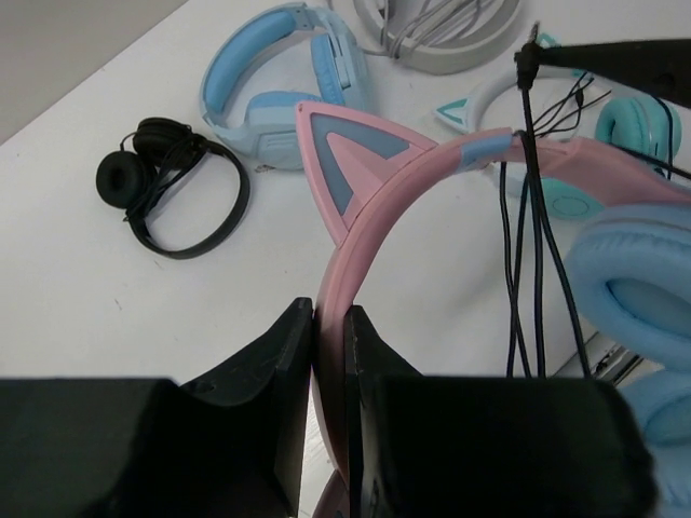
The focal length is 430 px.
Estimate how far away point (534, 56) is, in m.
0.175
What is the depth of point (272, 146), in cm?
44.5
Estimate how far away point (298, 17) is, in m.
0.522
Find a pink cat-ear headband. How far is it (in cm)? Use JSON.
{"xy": [370, 166], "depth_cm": 14.5}
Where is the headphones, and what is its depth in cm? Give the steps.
Location: (265, 137)
Edges: (221, 139), (350, 31)
Apparent size = √((350 - 221)² + (139 - 31)²) = 168 px
Real size ≈ 18.2 cm
Depth = focal length × real size / apparent size = 430 × 18.2 / 168 = 46.6 cm
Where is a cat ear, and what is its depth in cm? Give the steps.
Location: (353, 150)
Edges: (297, 108), (380, 188)
Apparent size = √((380 - 297)² + (188 - 108)²) = 115 px
Real size ≈ 3.9 cm
Depth = focal length × real size / apparent size = 430 × 3.9 / 115 = 14.6 cm
